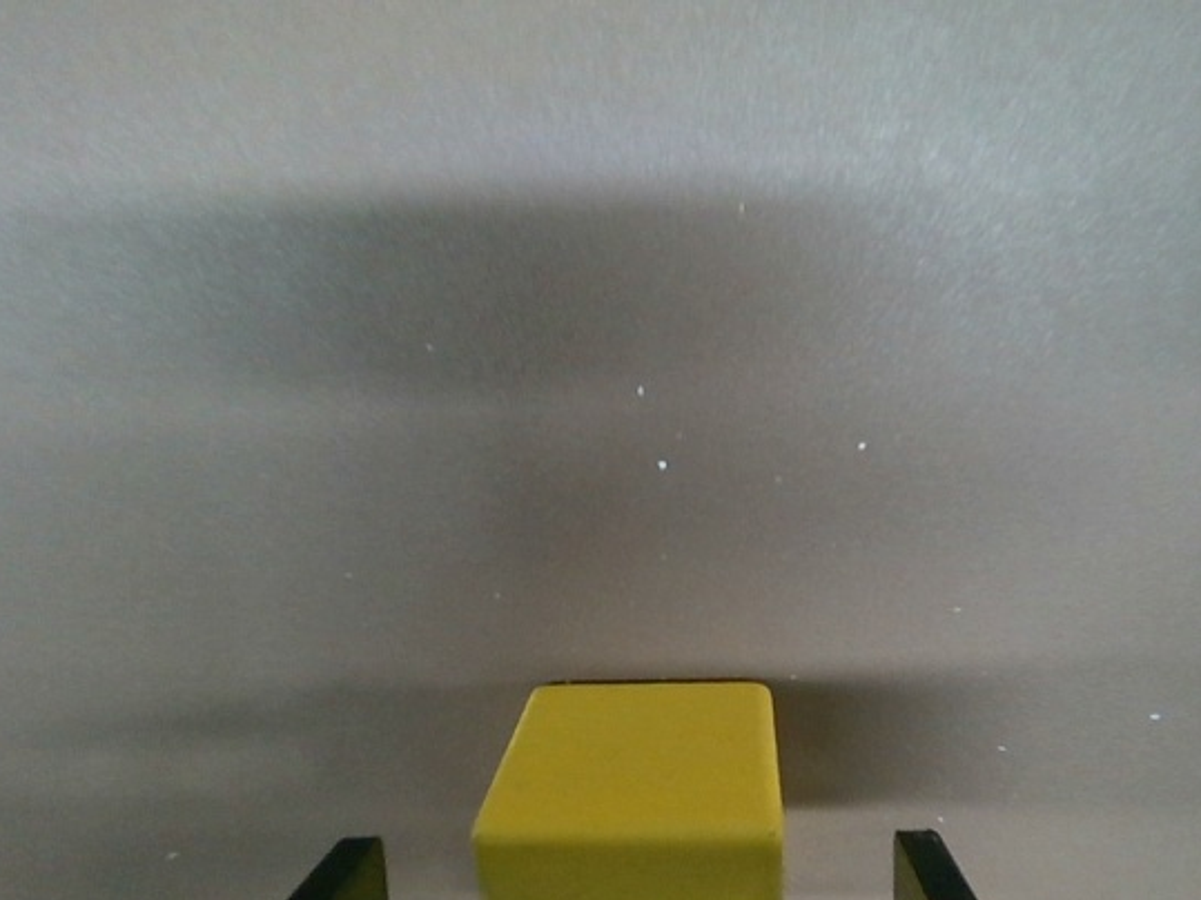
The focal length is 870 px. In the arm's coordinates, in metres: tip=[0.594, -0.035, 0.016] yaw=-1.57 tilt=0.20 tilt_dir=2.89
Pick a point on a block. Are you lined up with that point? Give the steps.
Block: pixel (627, 836)
Spot straight below the gripper: (641, 851)
Error right in the image ≈ 0.000 m
Error up in the image ≈ 0.020 m
Image right, in the arm's axes = (cos(yaw), sin(yaw)) = (cos(-1.57), sin(-1.57)) = (0.001, -1.000)
Image up, in the arm's axes = (-sin(yaw), cos(yaw)) = (1.000, 0.001)
Move = error right × image right + error up × image up = 0.000 × (0.001, -1.000) + 0.020 × (1.000, 0.001) = (0.020, 0.000) m
New position = tip + move = (0.594, -0.035) + (0.020, 0.000) = (0.614, -0.035) m
Length of the move = √(0.020² + 0.000²) = 0.02000 m
Lined up (within 0.02 m)? 0.02000 ≥ 0.02, so no
